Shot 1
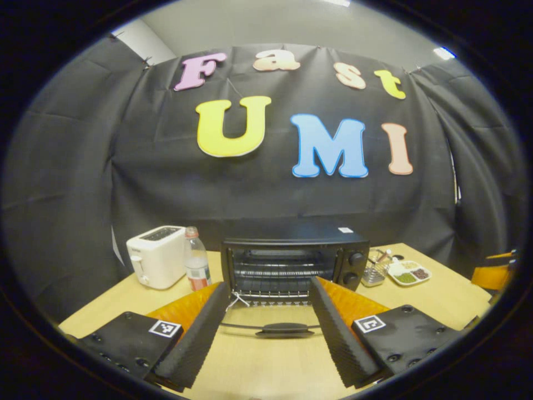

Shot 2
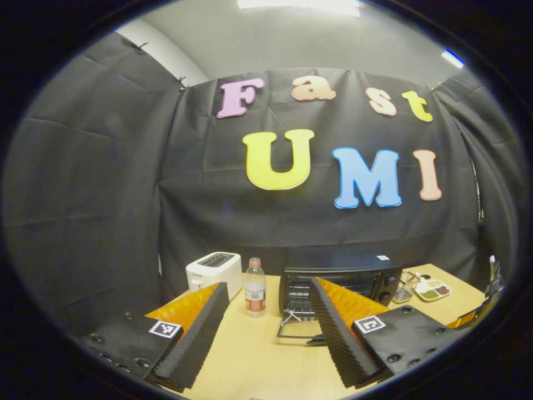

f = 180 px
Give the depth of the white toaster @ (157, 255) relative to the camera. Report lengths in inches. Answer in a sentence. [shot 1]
The depth of the white toaster @ (157, 255) is 16.3 in.

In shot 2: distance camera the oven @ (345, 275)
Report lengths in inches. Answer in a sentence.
Looking through the camera, the oven @ (345, 275) is about 15.8 in away.

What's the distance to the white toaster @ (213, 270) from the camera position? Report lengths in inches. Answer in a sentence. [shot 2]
Along the camera's viewing axis, the white toaster @ (213, 270) is 19.5 in out.

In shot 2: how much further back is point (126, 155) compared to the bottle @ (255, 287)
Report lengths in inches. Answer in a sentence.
The extra depth of point (126, 155) over the bottle @ (255, 287) is 7.8 in.

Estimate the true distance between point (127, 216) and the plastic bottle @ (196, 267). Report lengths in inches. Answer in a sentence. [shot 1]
The distance separating point (127, 216) and the plastic bottle @ (196, 267) is roughly 26.4 in.

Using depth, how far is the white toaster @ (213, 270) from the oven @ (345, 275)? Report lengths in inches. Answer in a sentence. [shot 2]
The vector from the white toaster @ (213, 270) to the oven @ (345, 275) has a length of 15.3 in.

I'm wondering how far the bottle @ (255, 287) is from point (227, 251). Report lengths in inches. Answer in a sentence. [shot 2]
The segment joining point (227, 251) and the bottle @ (255, 287) has a length of 17.2 in.

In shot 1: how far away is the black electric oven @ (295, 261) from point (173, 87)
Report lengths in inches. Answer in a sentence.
The segment joining point (173, 87) and the black electric oven @ (295, 261) has a length of 45.7 in.

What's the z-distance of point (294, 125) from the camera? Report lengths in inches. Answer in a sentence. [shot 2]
Point (294, 125) is at a depth of 33.4 in.

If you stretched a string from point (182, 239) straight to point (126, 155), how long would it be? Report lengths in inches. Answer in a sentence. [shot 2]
The segment joining point (182, 239) and point (126, 155) has a length of 23.7 in.

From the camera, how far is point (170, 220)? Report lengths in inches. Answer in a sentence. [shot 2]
Point (170, 220) sits 34.8 in from the camera.

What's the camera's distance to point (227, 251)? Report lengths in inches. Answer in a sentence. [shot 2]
Measured from the camera, point (227, 251) is 33.8 in away.

